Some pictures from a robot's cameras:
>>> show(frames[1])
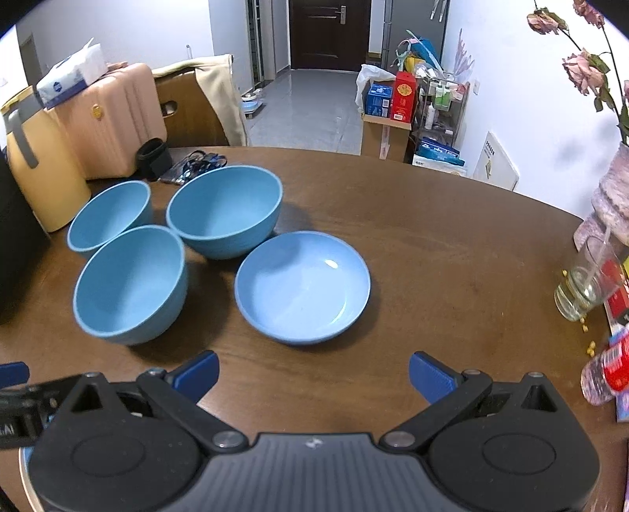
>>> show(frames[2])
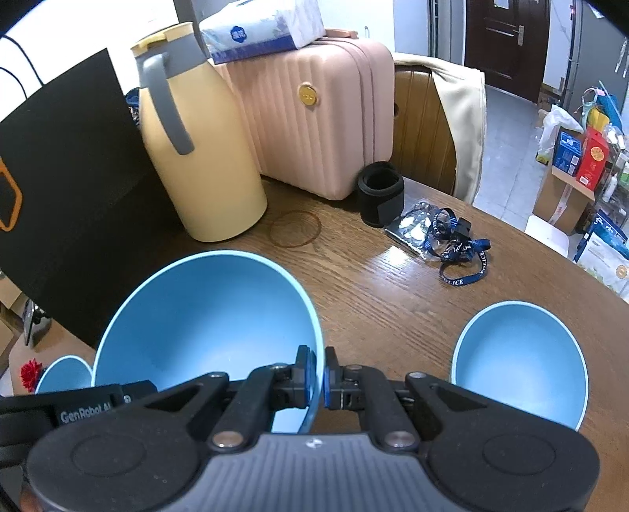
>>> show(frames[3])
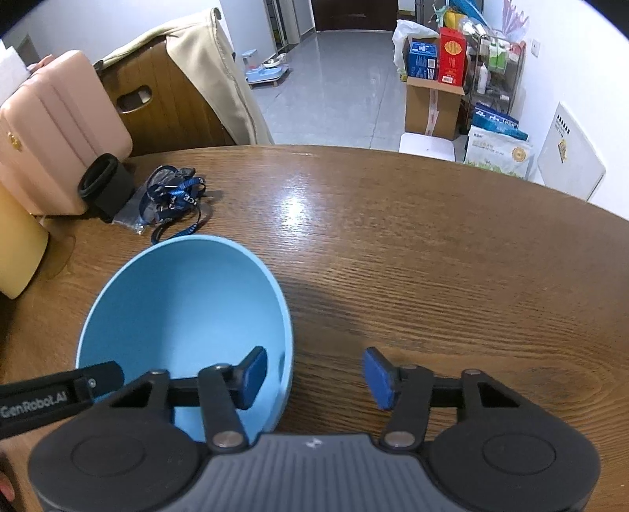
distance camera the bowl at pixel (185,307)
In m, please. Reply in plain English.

The bowl at pixel (185,307) sits 0.201 m from the camera.

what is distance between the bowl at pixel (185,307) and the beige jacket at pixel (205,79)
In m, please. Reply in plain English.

The segment joining the bowl at pixel (185,307) and the beige jacket at pixel (205,79) has a length of 0.395 m.

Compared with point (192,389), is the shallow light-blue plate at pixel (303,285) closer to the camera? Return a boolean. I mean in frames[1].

False

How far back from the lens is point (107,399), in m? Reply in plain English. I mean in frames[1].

Measured from the camera, point (107,399) is 0.061 m away.

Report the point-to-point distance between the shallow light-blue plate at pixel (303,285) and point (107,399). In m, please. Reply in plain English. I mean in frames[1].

From the shallow light-blue plate at pixel (303,285) to point (107,399) it is 0.284 m.

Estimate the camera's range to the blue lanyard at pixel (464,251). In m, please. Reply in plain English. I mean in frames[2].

The z-distance from the camera to the blue lanyard at pixel (464,251) is 0.339 m.

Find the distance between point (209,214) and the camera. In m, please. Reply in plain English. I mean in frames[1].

Looking through the camera, point (209,214) is about 0.391 m away.

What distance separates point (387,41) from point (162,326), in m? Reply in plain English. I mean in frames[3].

Point (162,326) lies at a distance from point (387,41) of about 3.926 m.

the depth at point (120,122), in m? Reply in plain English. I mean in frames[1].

The estimated depth of point (120,122) from the camera is 0.400 m.

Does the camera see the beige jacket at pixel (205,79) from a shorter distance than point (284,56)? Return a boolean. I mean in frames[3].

True

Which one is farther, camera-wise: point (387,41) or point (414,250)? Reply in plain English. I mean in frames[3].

Checking point (387,41) against point (414,250), the farther from the camera turns out to be point (387,41).

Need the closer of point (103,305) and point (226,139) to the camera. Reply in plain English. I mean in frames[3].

From the camera's viewpoint, the closer of point (103,305) and point (226,139) is point (103,305).

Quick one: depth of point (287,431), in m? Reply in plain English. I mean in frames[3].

The depth at point (287,431) is 0.175 m.

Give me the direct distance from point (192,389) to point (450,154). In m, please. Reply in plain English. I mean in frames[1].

Point (192,389) and point (450,154) are 1.917 m apart.

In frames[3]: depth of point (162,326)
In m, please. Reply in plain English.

From the look of it, point (162,326) is 0.197 m from the camera.

